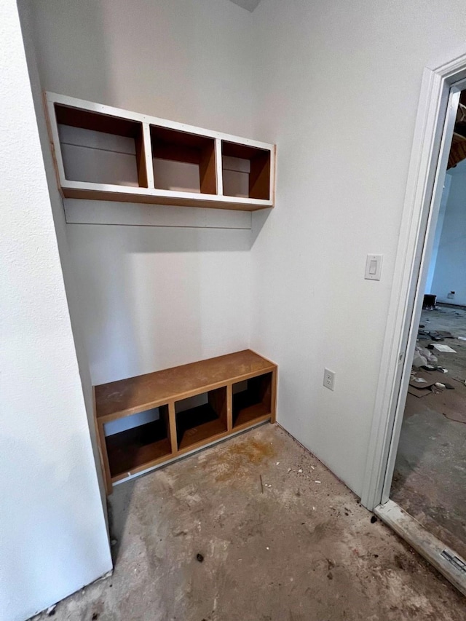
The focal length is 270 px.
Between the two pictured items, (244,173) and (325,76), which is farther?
(244,173)

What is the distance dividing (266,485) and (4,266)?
5.40 ft

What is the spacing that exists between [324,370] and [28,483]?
1.44 meters

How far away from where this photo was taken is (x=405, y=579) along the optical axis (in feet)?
3.68

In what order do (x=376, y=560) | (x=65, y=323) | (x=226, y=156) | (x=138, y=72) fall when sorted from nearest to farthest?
(x=65, y=323), (x=376, y=560), (x=138, y=72), (x=226, y=156)

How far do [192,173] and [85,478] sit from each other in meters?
1.74

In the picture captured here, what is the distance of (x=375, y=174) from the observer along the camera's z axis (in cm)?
121

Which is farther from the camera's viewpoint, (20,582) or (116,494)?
(116,494)

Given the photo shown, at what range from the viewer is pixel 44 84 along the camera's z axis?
52.1 inches

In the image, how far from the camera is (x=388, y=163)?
116 cm

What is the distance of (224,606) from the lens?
3.43 ft

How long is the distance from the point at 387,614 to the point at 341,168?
1897mm

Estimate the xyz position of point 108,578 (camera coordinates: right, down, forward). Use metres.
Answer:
(-0.52, 1.13, 1.13)

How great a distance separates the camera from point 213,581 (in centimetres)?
112

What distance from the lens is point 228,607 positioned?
1.04m

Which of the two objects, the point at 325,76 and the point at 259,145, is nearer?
the point at 325,76

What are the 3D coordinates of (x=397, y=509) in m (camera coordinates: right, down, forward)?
(0.87, 1.05, 1.42)

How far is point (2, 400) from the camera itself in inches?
32.3

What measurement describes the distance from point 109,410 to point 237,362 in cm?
94

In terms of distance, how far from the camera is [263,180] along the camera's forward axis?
184 cm

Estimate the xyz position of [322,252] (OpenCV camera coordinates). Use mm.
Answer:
(508, -329, 1517)

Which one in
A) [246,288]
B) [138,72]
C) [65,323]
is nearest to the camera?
[65,323]

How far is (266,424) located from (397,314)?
1.36 meters
